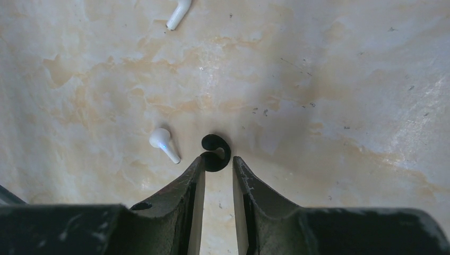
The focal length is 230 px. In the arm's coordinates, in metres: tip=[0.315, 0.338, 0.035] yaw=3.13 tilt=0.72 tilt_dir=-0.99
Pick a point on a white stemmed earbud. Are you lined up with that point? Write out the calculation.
White stemmed earbud: at (159, 136)
Spot straight below the gripper: (228, 152)
Offset right in the picture ≈ -0.054 m
Offset up in the picture ≈ 0.005 m
Picture right, in the arm's axes = (cos(yaw), sin(yaw)) = (cos(3.13), sin(3.13)) = (-1.000, 0.012)
Picture up, in the arm's axes = (-sin(yaw), cos(yaw)) = (-0.012, -1.000)
Move = offset right * picture right + offset up * picture up = -0.054 * (-1.000, 0.012) + 0.005 * (-0.012, -1.000) = (0.054, -0.006) m
Target = tip + move = (0.315, 0.338) + (0.054, -0.006) = (0.369, 0.332) m
Distance to move = sqrt(0.054^2 + (-0.006)^2) = 0.054 m
Lined up (within 0.02 m)? 0.054 >= 0.02, so no
